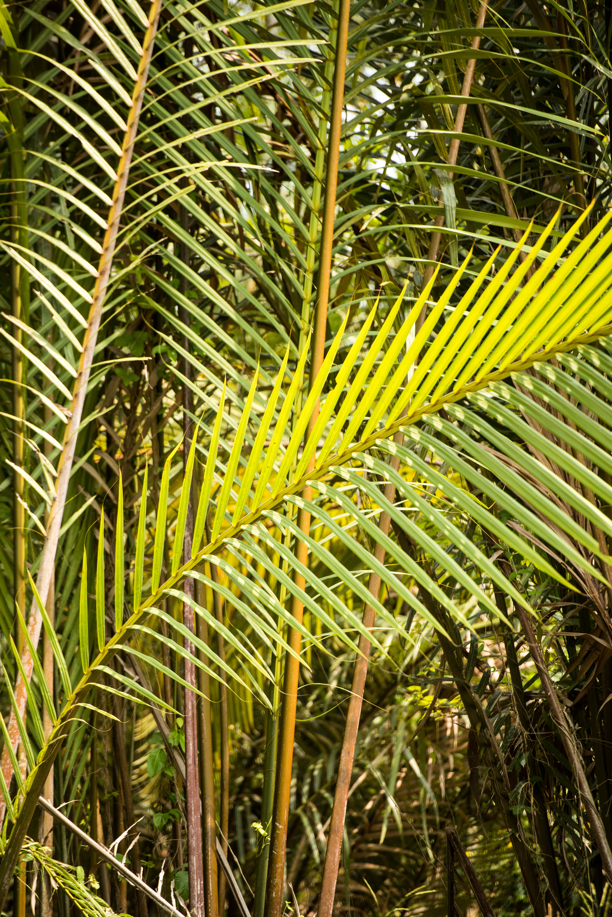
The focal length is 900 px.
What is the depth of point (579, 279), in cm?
169.2
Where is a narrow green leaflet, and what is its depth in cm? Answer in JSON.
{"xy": [234, 459], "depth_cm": 199.3}
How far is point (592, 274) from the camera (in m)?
1.67
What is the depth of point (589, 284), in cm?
166.3
